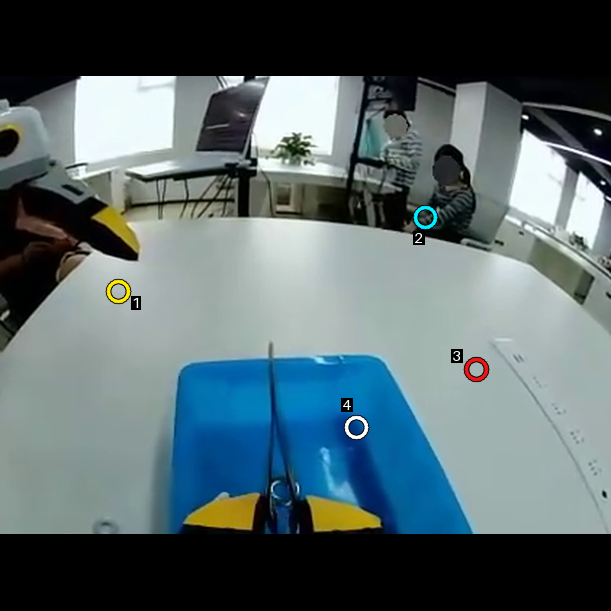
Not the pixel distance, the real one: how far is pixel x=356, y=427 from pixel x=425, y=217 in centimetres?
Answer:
204.9
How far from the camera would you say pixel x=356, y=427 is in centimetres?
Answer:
19.1
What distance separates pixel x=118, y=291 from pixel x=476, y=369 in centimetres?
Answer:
42.0
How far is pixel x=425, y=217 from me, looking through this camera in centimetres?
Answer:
194.5
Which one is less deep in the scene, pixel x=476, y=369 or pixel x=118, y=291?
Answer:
pixel x=476, y=369
